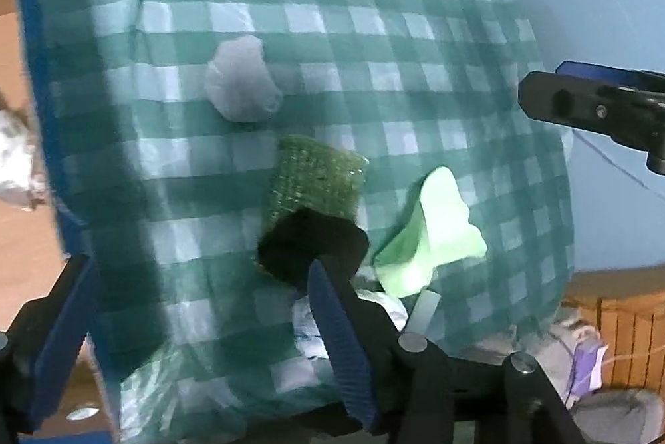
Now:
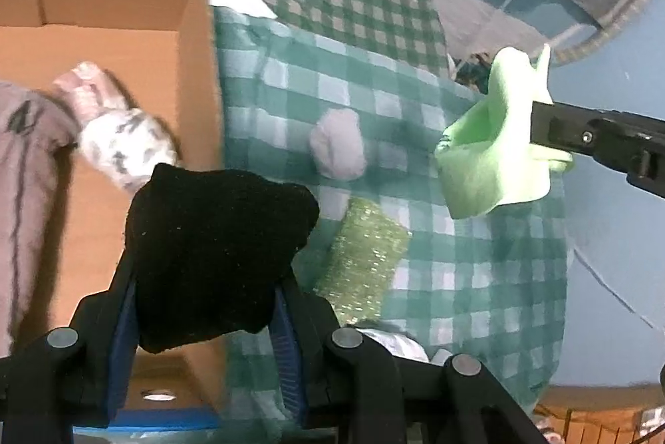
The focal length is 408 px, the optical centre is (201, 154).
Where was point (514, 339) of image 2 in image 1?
[516, 256]
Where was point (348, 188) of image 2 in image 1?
[270, 127]
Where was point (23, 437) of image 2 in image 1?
on the gripper
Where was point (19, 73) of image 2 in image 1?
out of view
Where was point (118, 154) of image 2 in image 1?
out of view
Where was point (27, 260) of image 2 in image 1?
out of view
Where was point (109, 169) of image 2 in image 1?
out of view
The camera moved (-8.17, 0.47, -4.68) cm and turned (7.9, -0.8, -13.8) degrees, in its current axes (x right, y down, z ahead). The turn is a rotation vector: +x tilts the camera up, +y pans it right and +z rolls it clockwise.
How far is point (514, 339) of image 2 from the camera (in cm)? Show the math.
In image 1: (516, 256)
Lens distortion: too large to triangulate
Estimated depth ≈ 35.5 cm
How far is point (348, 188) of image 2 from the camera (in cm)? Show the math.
In image 1: (270, 127)
Lens distortion: too large to triangulate
Estimated depth ≈ 36.4 cm
